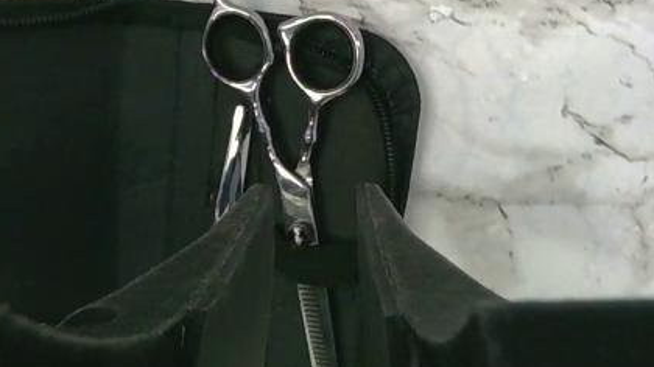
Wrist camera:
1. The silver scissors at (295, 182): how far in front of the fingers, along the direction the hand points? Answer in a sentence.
Along the gripper's pointing direction, the silver scissors at (295, 182) lies ahead of the fingertips by 3.7 cm.
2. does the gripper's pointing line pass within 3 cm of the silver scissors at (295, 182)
no
